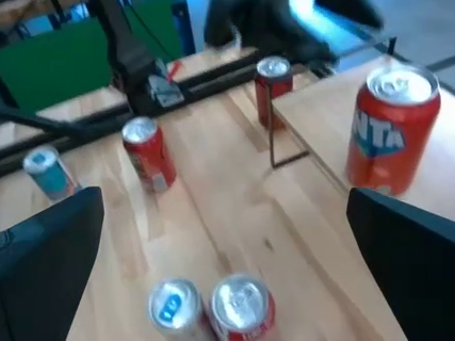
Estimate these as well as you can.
I need to move sideways to line up with the red soda can seen at (145, 147), and the move is 3.8 in to the left.
The remaining forward travel before the fingers are even with the red soda can seen at (145, 147) is 15.5 in.
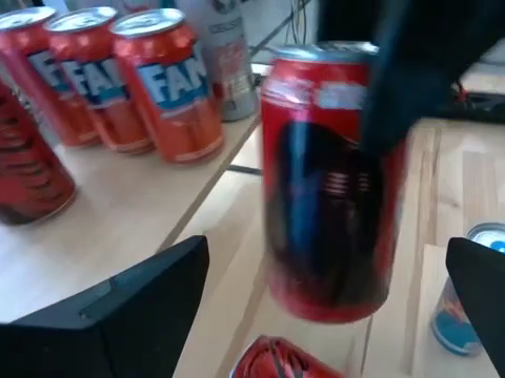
I need to move sideways to line up with the red can seen at (17, 35), and the move is 9.5 in to the left.
The remaining forward travel before the fingers are even with the red can seen at (17, 35) is 8.2 in.
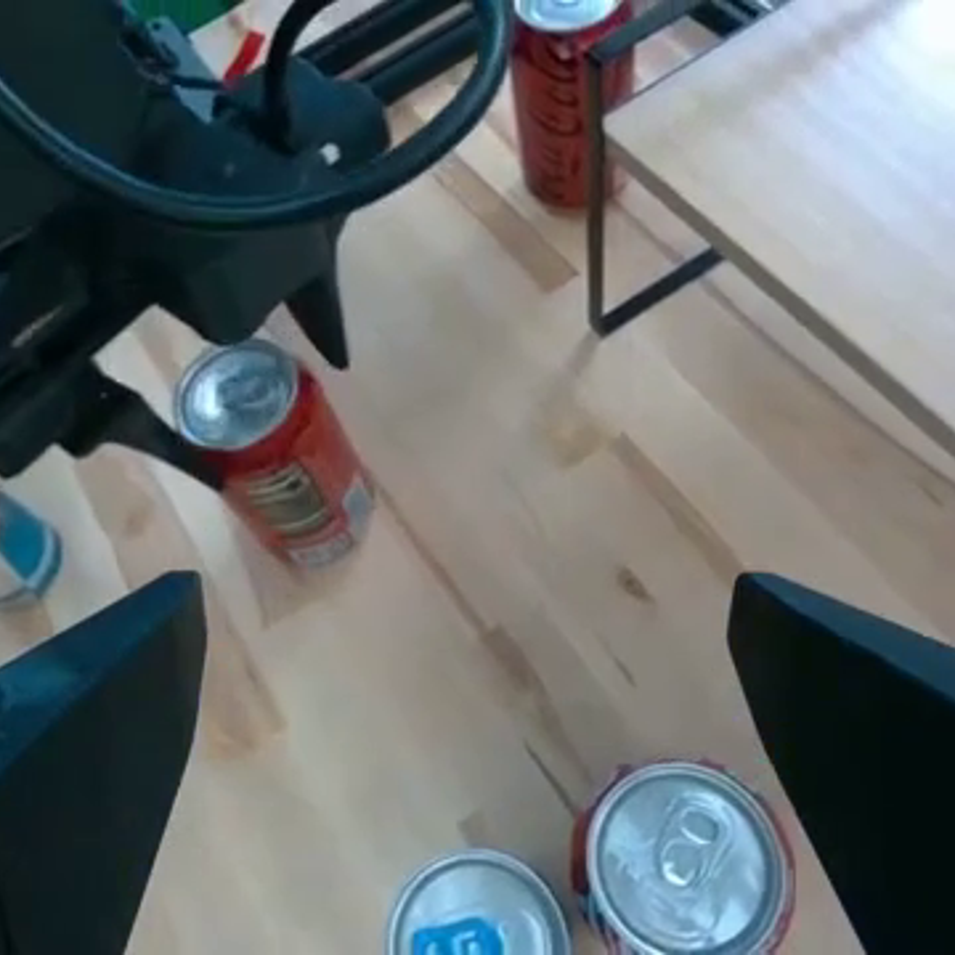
I need to move sideways to line up with the red cola can seen at (563, 149), and the move is 2.8 in to the right.
The remaining forward travel before the fingers are even with the red cola can seen at (563, 149) is 16.2 in.
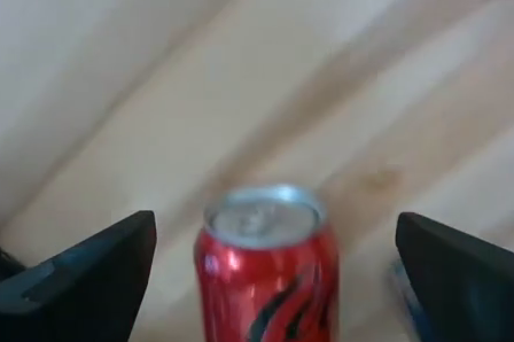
The remaining forward travel before the fingers are even with the red can seen at (266, 255) is 0.9 in.
